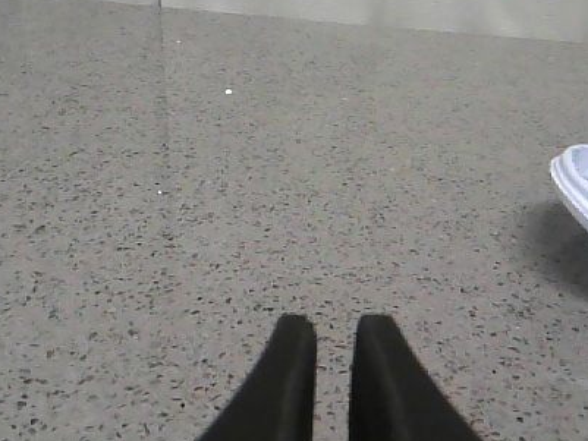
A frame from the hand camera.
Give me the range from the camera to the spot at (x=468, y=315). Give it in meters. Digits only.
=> 0.26
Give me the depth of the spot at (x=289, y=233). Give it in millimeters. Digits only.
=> 303
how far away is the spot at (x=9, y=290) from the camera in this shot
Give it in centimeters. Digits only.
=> 26
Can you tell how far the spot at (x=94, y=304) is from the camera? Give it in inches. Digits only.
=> 10
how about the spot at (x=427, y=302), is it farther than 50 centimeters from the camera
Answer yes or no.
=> no
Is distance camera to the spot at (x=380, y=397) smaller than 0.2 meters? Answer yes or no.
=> yes
